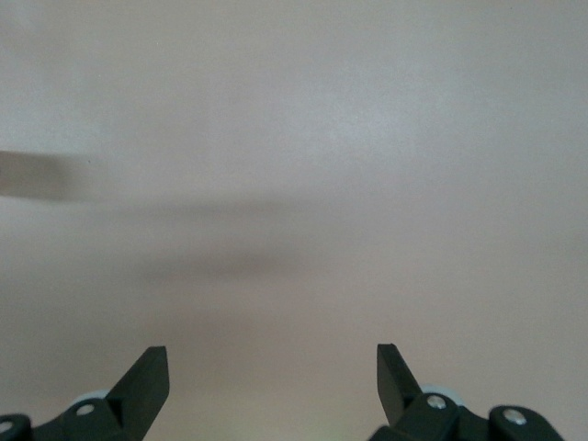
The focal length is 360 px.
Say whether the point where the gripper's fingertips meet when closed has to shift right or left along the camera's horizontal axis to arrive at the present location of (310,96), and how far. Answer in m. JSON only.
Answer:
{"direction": "right", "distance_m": 0.033}

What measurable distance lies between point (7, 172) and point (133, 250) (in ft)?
0.80

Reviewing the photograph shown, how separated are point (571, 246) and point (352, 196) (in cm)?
38.8

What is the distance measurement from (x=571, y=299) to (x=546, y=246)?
11.1cm

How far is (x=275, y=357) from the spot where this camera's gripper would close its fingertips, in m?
0.52

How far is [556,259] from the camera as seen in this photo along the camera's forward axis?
1.996 ft

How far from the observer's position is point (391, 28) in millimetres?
545

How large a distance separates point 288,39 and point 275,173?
8.17 inches

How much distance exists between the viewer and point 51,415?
67.9 centimetres

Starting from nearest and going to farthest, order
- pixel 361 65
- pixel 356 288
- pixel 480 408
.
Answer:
1. pixel 361 65
2. pixel 356 288
3. pixel 480 408

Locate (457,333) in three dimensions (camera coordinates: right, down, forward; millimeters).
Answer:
(289, 200, 636)

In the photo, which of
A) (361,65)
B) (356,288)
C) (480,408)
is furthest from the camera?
(480,408)

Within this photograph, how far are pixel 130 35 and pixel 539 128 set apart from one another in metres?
0.67

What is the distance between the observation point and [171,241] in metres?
0.61

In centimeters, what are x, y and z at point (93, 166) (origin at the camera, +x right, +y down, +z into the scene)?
(-33.9, -9.2, 59.0)

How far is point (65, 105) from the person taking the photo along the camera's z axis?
1.877 ft

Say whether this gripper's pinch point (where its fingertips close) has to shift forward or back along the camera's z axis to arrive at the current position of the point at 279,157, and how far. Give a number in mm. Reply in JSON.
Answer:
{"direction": "forward", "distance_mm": 420}

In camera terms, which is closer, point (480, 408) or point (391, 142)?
point (391, 142)

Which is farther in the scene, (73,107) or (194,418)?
(194,418)

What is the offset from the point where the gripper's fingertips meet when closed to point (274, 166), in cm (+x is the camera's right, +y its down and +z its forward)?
(-2.5, -15.1, 42.3)

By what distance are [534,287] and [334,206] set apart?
1.248ft

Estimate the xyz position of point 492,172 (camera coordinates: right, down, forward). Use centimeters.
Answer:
(32.5, -8.2, 58.3)

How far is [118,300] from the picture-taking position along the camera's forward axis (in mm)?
634

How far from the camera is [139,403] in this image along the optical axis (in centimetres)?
12.2

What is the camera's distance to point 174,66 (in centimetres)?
56.0

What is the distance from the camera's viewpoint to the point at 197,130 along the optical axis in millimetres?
578
